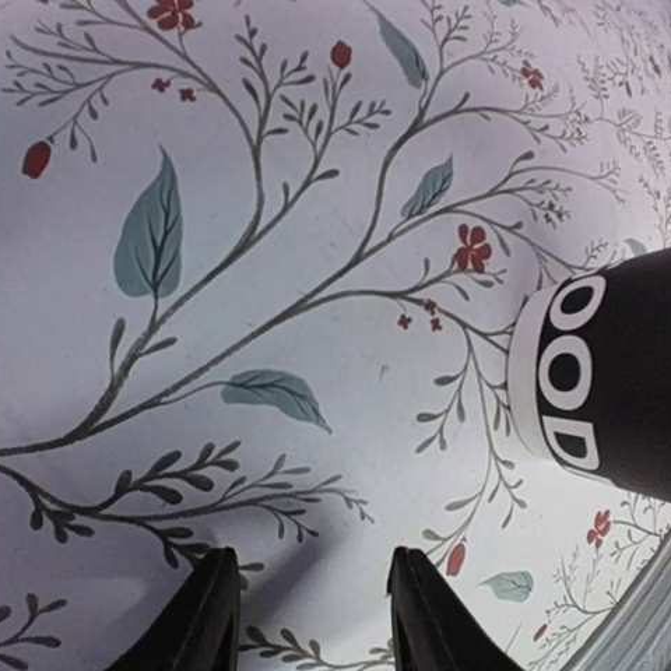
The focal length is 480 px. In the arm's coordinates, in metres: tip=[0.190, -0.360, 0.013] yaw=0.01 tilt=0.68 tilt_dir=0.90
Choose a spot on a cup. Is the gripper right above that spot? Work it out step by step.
Cup: at (636, 357)
Spot straight below the gripper: (295, 552)
Error right in the image ≈ 0.064 m
Error up in the image ≈ 0.044 m
Image right, in the arm's axes = (cos(yaw), sin(yaw)) = (cos(0.01), sin(0.01)) = (1.000, 0.010)
Image up, in the arm's axes = (-sin(yaw), cos(yaw)) = (-0.010, 1.000)
Move = error right · image right + error up · image up = 0.064 · (1.000, 0.010) + 0.044 · (-0.010, 1.000) = (0.064, 0.045) m
Goal = tip + move = (0.190, -0.360) + (0.064, 0.045) = (0.254, -0.315) m
Distance to move = √(0.064² + 0.045²) = 0.078 m
Lined up (within 0.02 m)? 0.078 ≥ 0.02, so no
